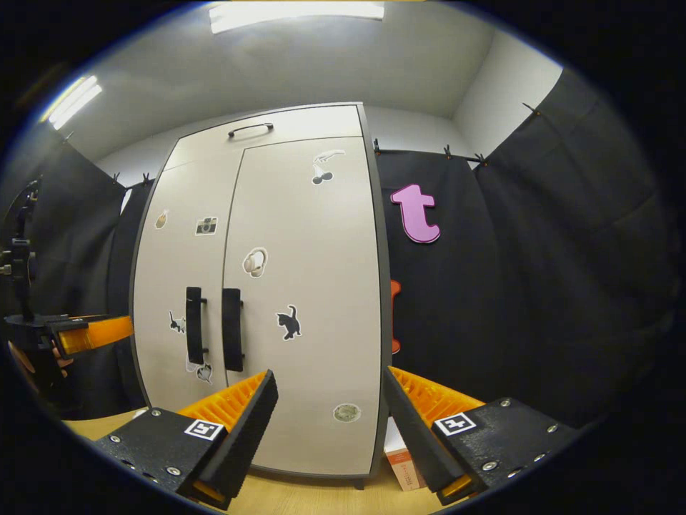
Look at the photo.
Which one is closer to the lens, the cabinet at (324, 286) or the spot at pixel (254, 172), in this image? The cabinet at (324, 286)
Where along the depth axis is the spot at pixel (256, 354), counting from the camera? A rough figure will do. 304 millimetres
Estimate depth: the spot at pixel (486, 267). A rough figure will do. 732 millimetres
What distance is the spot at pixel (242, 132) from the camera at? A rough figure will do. 442 millimetres
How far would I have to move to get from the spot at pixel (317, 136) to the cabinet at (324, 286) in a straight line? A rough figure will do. 347 millimetres
